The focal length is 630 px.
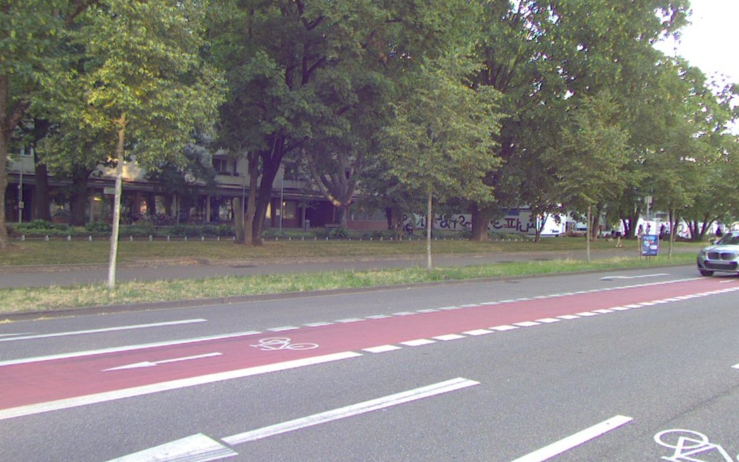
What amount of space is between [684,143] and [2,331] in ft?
109

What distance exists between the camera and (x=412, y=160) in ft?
61.5

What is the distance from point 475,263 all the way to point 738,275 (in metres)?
8.42

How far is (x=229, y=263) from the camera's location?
61.2 feet

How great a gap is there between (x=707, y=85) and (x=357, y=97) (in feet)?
157

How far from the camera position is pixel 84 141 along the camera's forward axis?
1165 cm

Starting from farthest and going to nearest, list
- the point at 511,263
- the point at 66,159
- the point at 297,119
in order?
1. the point at 511,263
2. the point at 297,119
3. the point at 66,159

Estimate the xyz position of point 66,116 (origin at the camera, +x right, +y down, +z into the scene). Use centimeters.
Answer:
(-555, -202, 1089)

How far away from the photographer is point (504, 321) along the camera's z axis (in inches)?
408

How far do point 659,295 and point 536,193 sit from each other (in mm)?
22190

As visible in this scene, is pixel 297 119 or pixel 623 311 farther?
pixel 297 119

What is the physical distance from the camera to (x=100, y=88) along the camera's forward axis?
11136 mm

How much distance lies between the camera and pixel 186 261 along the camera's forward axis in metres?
18.5

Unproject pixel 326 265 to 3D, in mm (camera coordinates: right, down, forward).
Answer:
(-1391, 1050, 19920)

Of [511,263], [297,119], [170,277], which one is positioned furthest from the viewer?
[511,263]

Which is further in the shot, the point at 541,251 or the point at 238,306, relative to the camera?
the point at 541,251

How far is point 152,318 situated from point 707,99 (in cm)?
5262

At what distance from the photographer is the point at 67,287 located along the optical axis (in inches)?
482

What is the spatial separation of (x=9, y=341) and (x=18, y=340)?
11 cm

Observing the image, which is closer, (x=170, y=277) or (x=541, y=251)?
(x=170, y=277)

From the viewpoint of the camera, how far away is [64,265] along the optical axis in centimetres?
1520

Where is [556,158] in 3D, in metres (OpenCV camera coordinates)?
(8.65, -3.25, 30.75)

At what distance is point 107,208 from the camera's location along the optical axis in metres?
57.4
